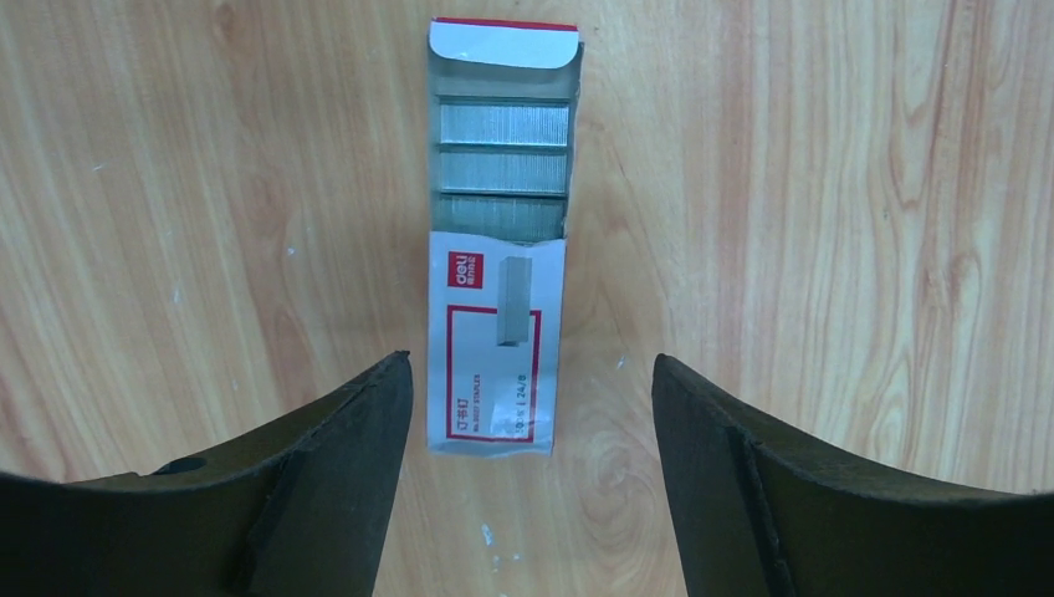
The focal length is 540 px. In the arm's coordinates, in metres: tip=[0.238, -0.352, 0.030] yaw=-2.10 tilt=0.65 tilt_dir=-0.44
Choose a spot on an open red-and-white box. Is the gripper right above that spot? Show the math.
Open red-and-white box: at (495, 361)
Spot straight below the gripper: (533, 359)
Offset right in the image ≈ -0.011 m
Offset up in the image ≈ -0.001 m
Image right, in the arm's axes = (cos(yaw), sin(yaw)) = (cos(-2.10), sin(-2.10)) = (-0.505, -0.863)
Image up, in the arm's axes = (-sin(yaw), cos(yaw)) = (0.863, -0.505)
Move = offset right × image right + offset up × image up = -0.011 × (-0.505, -0.863) + (-0.001) × (0.863, -0.505) = (0.005, 0.010) m
Target = tip + move = (0.238, -0.352) + (0.005, 0.010) = (0.243, -0.342) m
Distance to move = √(0.005² + 0.010²) = 0.011 m
Lined up (within 0.02 m)? 0.011 < 0.02, so yes
